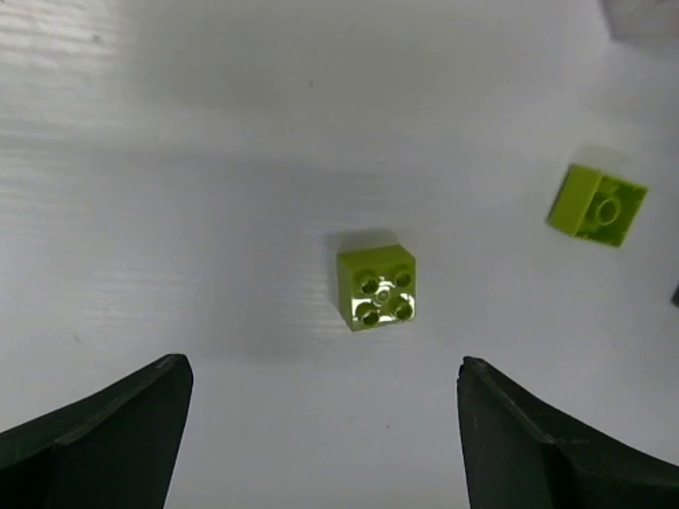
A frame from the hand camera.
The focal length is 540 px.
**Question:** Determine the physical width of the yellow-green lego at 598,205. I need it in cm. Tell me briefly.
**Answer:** The estimated width of the yellow-green lego at 598,205 is 3.8 cm.

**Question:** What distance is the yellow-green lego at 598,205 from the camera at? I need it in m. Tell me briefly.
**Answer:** The camera sees the yellow-green lego at 598,205 at a depth of 0.252 m.

